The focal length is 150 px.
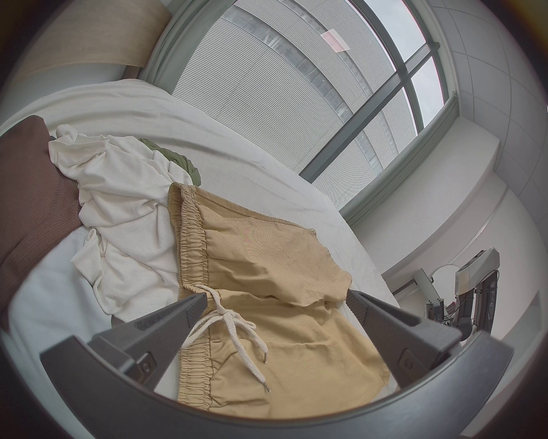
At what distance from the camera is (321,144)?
128.8 centimetres

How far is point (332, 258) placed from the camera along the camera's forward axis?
49.6 centimetres

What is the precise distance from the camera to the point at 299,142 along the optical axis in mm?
1222

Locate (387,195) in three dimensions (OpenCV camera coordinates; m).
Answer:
(1.508, -0.323, 1.652)

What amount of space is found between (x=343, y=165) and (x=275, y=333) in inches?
61.93

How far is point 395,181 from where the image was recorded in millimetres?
1521

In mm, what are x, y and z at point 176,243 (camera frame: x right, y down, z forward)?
(-113, 27, 153)

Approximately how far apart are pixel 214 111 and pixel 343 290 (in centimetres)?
123.5

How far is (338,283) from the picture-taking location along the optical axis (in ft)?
1.27

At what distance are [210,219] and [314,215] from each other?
591 millimetres

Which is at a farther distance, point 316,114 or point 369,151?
point 369,151

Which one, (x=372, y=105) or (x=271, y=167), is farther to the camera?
(x=372, y=105)

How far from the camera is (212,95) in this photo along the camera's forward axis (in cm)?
78.1

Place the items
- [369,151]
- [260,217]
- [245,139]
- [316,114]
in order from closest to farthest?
[260,217], [245,139], [316,114], [369,151]

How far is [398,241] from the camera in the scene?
1.49 meters

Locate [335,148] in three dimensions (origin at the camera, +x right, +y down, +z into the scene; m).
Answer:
(0.572, -0.661, 1.229)

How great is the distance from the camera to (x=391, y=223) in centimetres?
158.9

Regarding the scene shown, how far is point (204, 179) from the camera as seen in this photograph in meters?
0.32

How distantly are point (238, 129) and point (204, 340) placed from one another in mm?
1210

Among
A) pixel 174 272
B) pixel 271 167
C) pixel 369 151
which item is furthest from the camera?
pixel 369 151

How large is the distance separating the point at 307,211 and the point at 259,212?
1.109 feet

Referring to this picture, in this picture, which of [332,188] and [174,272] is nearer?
[174,272]

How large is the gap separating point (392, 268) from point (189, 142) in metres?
2.28
